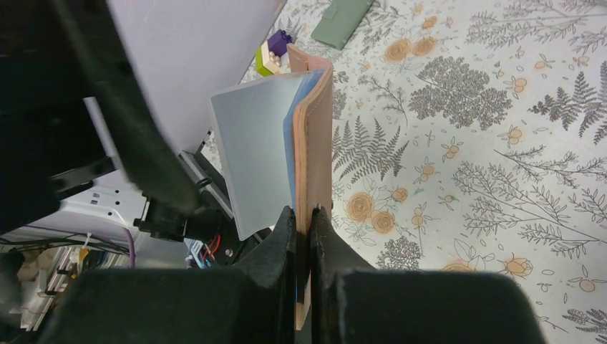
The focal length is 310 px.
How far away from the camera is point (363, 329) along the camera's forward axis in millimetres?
30

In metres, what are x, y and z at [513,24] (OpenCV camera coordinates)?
(0.241, -0.175, 0.356)

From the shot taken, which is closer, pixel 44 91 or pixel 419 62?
pixel 44 91

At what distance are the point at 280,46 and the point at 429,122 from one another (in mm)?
377

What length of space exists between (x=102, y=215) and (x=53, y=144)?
1.168 feet

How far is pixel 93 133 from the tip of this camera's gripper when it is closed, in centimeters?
13.2

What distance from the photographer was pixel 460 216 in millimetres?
327

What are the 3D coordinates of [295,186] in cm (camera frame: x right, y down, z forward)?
(-0.3, 0.4, 10.3)

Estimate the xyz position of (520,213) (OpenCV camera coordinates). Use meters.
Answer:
(0.205, 0.036, 0.293)

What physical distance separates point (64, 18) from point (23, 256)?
1.632 meters

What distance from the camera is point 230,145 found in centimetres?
14.7

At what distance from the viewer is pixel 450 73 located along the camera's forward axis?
38.7 cm

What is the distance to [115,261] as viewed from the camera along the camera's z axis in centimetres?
84.2

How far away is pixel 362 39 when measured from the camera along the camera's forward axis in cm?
50.9

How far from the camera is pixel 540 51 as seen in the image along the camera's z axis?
328mm

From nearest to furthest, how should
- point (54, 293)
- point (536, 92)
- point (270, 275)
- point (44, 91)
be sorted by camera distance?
point (270, 275) < point (44, 91) < point (536, 92) < point (54, 293)

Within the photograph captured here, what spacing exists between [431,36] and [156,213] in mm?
482

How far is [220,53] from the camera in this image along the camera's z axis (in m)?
0.771

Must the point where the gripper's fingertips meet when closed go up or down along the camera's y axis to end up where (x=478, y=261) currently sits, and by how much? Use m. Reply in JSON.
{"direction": "down", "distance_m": 0.066}

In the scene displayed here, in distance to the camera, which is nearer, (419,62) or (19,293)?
(419,62)

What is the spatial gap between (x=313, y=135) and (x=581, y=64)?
1.134 ft

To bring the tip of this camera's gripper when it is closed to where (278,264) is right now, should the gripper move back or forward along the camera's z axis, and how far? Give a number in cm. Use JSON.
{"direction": "back", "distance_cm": 6.9}

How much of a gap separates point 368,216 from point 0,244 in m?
0.759

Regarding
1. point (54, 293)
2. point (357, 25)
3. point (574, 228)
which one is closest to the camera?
point (574, 228)

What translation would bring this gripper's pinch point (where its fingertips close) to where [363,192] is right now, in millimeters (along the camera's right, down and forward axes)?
(77, 4, 265)

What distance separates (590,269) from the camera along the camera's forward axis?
25.1 cm

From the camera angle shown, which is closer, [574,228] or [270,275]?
[270,275]
